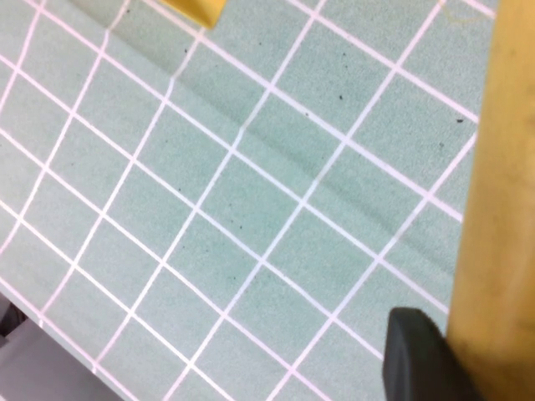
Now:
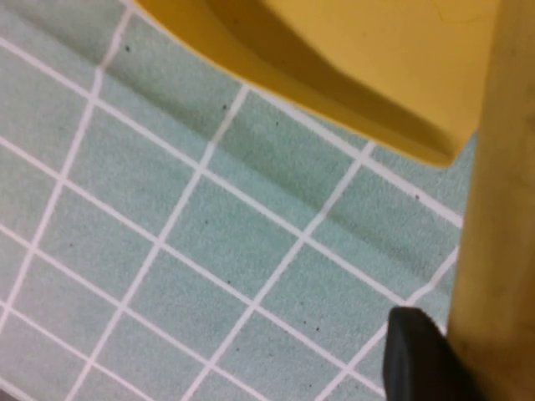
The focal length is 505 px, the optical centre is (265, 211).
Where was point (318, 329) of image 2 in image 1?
[239, 227]
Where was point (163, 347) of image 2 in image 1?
[127, 250]
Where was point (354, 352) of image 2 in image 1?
[265, 246]
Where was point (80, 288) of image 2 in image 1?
[74, 200]
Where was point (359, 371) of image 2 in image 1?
[269, 263]
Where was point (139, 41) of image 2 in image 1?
[133, 12]
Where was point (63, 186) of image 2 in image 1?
[73, 118]
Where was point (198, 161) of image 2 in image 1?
[164, 94]
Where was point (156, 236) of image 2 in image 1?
[131, 154]
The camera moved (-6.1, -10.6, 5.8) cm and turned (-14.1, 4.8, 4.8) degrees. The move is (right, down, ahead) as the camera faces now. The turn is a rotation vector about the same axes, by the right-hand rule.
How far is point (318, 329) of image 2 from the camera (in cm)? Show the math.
Match in image 1: (239, 227)
Lens distortion: small
With the camera's turn undone = (239, 227) rotated by (14.1, -4.8, -4.8) degrees = (191, 105)
Disparity in y = 105 - 329 = -224 px
Pixels from centre = 105 - 211 = -106 px
Depth = (focal length × move down - pixels from centre × move ahead) / disparity = (505 × (-10.6) - (-106) × 5.8) / (-224) = (-5353 - (-614.8)) / (-224) = -4738.2 / (-224) = 21.2 cm
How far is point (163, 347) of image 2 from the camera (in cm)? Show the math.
Match in image 1: (127, 250)
Lens distortion: small
With the camera's turn undone = (127, 250) rotated by (14.1, -4.8, -4.8) degrees = (77, 138)
Disparity in y = 138 - 347 = -209 px
Pixels from centre = 138 - 211 = -73 px
Depth = (focal length × move down - pixels from centre × move ahead) / disparity = (505 × (-10.6) - (-73) × 5.8) / (-209) = (-5353 - (-423.4)) / (-209) = -4929.6 / (-209) = 23.6 cm
